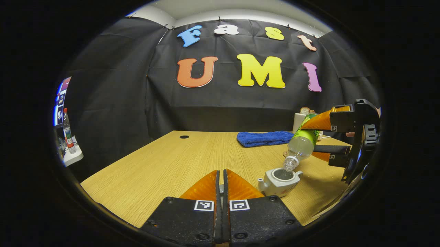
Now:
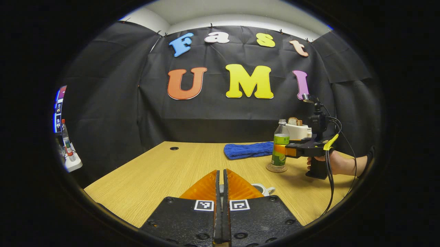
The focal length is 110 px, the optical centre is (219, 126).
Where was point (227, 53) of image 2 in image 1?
[238, 44]
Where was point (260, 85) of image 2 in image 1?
[272, 75]
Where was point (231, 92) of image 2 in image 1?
[243, 80]
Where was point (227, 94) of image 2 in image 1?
[239, 83]
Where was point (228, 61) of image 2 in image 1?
[239, 51]
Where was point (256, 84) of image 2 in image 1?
[268, 74]
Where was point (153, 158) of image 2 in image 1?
[162, 146]
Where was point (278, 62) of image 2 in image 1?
[288, 55]
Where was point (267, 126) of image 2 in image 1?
[280, 115]
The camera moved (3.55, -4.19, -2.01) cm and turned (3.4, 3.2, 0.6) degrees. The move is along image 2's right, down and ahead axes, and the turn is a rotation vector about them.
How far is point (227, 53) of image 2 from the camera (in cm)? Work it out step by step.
Same point in image 1: (238, 44)
Lens distortion: too large to triangulate
Depth ~ 65.3 cm
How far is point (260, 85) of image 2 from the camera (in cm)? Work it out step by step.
Same point in image 1: (272, 75)
Lens distortion: too large to triangulate
Depth ~ 65.4 cm
